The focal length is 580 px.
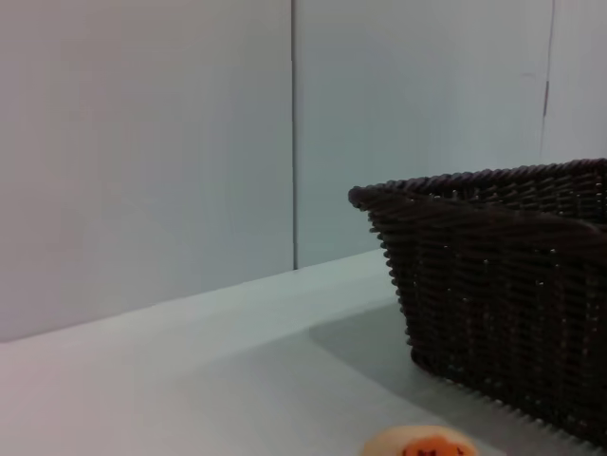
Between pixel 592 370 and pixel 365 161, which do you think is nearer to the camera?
pixel 592 370

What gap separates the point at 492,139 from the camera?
792 mm

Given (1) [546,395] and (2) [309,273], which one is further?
(2) [309,273]

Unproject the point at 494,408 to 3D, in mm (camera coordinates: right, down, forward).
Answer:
(136, 122, 401)

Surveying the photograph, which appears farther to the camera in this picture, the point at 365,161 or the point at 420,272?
the point at 365,161

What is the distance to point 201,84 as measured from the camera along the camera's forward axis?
52.8 centimetres

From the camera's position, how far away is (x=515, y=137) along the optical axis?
822 millimetres

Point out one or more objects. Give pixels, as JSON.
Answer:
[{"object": "pastry", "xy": [422, 443]}]

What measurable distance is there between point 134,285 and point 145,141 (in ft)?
0.441

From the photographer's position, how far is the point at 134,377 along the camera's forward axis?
437 millimetres

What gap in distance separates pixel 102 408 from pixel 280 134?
315mm

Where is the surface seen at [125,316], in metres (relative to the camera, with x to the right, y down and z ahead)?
(-0.159, 0.080, 0.538)

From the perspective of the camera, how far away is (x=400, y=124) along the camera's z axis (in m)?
0.685

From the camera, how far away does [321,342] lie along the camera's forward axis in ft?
1.614

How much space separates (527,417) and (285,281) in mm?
297

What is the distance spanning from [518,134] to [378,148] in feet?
0.872

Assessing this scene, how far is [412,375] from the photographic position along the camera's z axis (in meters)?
0.442

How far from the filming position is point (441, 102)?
2.346ft
